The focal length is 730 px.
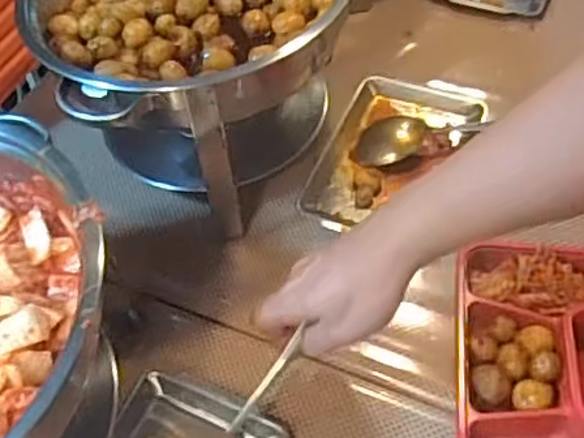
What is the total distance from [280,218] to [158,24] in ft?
0.730

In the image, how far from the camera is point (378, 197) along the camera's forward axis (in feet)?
2.413

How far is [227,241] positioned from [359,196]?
13.7 cm

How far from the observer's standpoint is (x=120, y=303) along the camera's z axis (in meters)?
0.673

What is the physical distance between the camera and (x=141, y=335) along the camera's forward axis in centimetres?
65.5

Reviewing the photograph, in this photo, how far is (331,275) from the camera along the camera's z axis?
50.1 cm

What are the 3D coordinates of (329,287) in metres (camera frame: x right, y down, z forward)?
(0.022, 0.043, 0.503)

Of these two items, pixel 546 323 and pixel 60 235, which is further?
pixel 546 323

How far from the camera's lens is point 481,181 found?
442mm

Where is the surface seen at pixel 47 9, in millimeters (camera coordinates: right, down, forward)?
(-258, -220, 730)

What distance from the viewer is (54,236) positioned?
54.9 centimetres

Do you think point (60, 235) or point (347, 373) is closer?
point (60, 235)

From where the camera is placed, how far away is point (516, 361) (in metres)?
0.612

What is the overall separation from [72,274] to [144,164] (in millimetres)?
248

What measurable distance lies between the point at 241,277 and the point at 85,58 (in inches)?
9.87

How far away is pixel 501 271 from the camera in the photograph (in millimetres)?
665

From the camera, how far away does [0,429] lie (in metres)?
0.454

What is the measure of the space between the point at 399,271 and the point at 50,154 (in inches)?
10.15

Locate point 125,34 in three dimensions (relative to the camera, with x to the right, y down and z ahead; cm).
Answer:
(-15.4, -17.1, 64.9)

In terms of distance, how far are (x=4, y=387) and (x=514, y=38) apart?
0.663 m
